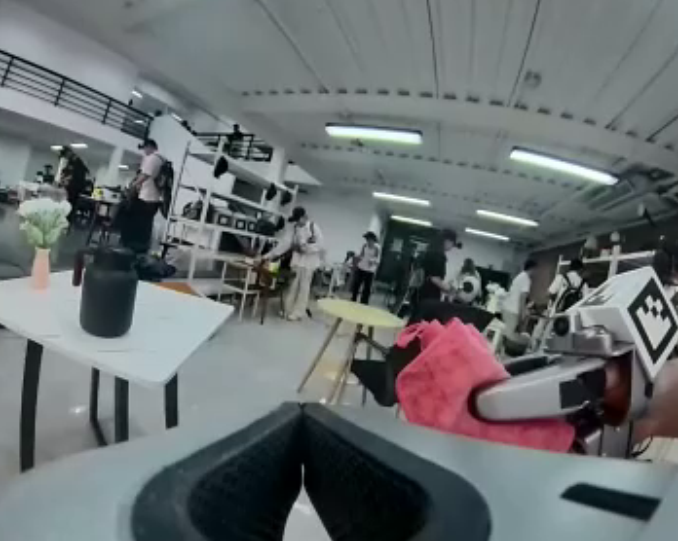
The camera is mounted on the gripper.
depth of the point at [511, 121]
Roughly 2.67m.
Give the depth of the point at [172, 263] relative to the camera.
Roughly 3.02m.
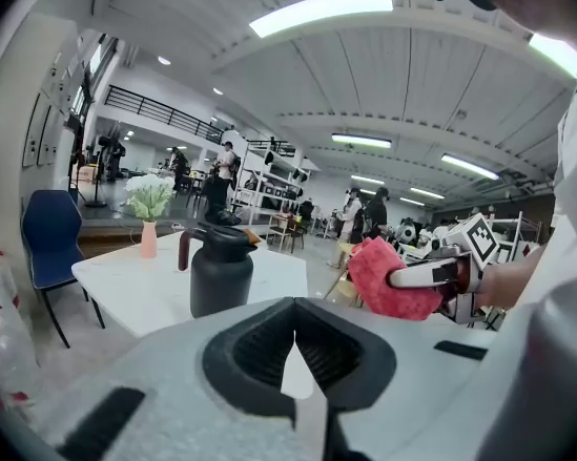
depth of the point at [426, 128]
Roughly 1.85m.
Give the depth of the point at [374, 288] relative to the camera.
Roughly 0.20m.
